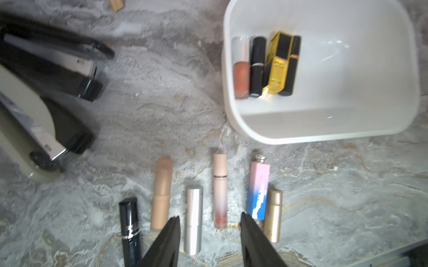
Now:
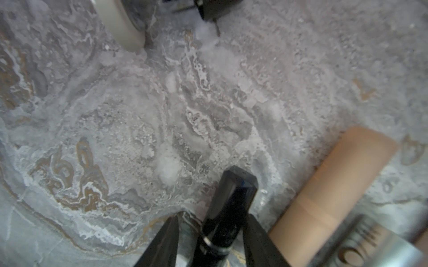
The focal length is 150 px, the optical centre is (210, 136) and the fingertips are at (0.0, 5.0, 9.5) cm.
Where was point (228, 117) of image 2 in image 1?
[113, 180]
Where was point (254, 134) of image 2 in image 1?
[128, 180]
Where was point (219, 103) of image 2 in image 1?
[106, 176]
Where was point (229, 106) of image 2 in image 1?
[111, 175]
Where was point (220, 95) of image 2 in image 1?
[105, 173]
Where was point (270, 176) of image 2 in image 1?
[145, 193]
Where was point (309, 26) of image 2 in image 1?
[127, 131]
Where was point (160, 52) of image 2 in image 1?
[70, 170]
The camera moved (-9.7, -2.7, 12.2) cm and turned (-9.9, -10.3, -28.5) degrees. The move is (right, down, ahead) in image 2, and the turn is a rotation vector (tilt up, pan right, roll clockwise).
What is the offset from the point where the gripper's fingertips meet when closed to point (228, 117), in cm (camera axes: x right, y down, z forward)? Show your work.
Same point in image 1: (113, 180)
Lens distortion: small
Without the rotation = (113, 180) rotated by (9.9, 10.3, 28.5) degrees = (145, 112)
Disparity in x = 145 - 228 = -83 px
Pixels from centre = 145 - 210 = -65 px
Depth = (focal length * move right - pixels from centre * move ahead) / disparity = (150 * (-9.7) - (-65) * 12.2) / (-83) = (-1455 - (-793)) / (-83) = -662 / (-83) = 8.0 cm
Right of the camera = (x - centre x) * depth / focal length = (228 - 210) * 8.0 / 150 = 1.0 cm
Down from the camera = (y - centre y) * depth / focal length = (117 - 136) * 8.0 / 150 = -1.0 cm
From the fingertips = (right, down, depth) - fingertips = (1.0, -1.0, 8.0) - (0.0, 5.0, 9.5) = (1.0, -6.0, -1.5) cm
Between the fingers? no
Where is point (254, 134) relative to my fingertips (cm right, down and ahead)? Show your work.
Same point in image 1: (128, 180)
Lens distortion: small
Without the rotation = (128, 180) rotated by (9.9, 10.3, 28.5) degrees = (156, 118)
Disparity in x = 156 - 254 = -98 px
Pixels from centre = 156 - 210 = -54 px
Depth = (focal length * move right - pixels from centre * move ahead) / disparity = (150 * (-9.7) - (-54) * 12.2) / (-98) = (-1455 - (-658.8)) / (-98) = -796.2 / (-98) = 8.1 cm
Right of the camera = (x - centre x) * depth / focal length = (254 - 210) * 8.1 / 150 = 2.4 cm
Down from the camera = (y - centre y) * depth / focal length = (134 - 136) * 8.1 / 150 = -0.1 cm
From the fingertips = (right, down, depth) - fingertips = (2.4, -0.1, 8.1) - (0.0, 5.0, 9.5) = (2.4, -5.1, -1.4) cm
Between the fingers? no
